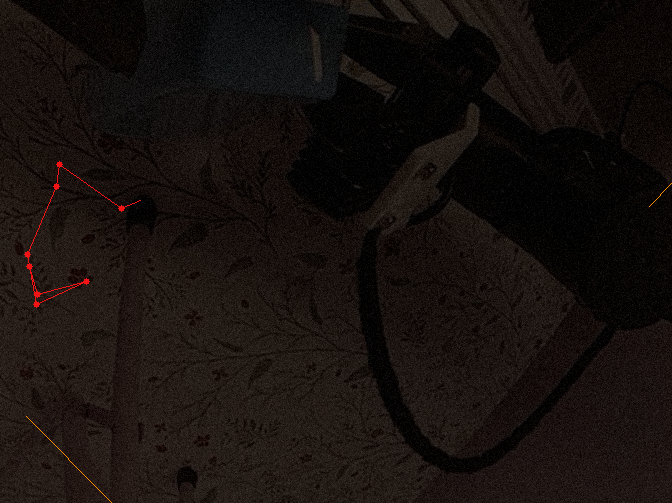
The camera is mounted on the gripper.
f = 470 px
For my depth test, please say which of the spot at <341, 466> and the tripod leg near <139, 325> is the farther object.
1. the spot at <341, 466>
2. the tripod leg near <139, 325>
1.
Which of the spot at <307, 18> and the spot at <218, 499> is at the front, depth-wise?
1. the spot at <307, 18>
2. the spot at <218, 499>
1.
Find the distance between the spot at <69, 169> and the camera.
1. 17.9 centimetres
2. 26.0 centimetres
2.
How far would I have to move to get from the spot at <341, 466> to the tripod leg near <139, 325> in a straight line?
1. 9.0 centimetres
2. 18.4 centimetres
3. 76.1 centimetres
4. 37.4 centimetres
4.
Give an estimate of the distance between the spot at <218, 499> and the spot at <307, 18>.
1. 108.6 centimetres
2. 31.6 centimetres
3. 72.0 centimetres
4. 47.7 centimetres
4.
